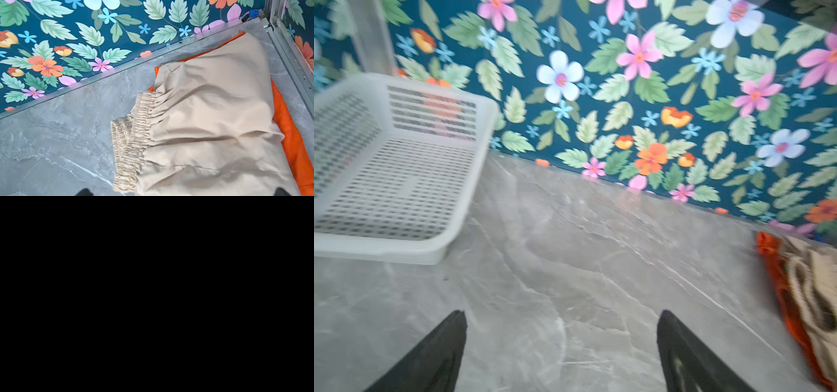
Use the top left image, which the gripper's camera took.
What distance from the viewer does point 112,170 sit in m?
0.408

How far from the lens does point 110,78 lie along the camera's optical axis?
0.515 m

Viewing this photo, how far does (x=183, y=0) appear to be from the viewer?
1.282 feet

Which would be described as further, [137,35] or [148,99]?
[137,35]

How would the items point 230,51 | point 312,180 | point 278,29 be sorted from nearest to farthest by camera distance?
point 312,180, point 230,51, point 278,29

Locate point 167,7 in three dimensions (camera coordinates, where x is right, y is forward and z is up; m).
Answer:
(0.027, 0.404, 0.192)

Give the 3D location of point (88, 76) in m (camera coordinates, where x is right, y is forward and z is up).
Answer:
(-0.201, 0.573, 0.063)

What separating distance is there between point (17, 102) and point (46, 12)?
377mm

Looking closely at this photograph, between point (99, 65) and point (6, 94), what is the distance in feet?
1.018

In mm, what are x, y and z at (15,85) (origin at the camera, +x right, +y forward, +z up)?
(-406, 584, 35)

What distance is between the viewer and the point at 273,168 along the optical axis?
232 mm

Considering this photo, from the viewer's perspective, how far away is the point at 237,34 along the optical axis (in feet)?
1.282

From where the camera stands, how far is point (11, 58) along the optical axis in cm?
49.9

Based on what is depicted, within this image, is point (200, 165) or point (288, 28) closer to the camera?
point (200, 165)

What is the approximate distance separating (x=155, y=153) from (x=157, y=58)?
0.251 metres

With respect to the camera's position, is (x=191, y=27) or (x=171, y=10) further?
(x=191, y=27)

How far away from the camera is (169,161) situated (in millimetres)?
286

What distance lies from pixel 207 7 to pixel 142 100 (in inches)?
10.14

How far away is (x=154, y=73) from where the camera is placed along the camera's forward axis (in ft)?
1.502

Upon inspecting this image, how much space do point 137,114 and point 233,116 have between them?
0.543ft

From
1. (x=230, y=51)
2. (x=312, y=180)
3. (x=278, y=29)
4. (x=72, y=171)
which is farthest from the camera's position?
(x=72, y=171)

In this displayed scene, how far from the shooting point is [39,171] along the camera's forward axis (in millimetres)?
494

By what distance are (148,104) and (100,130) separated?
7.41 inches
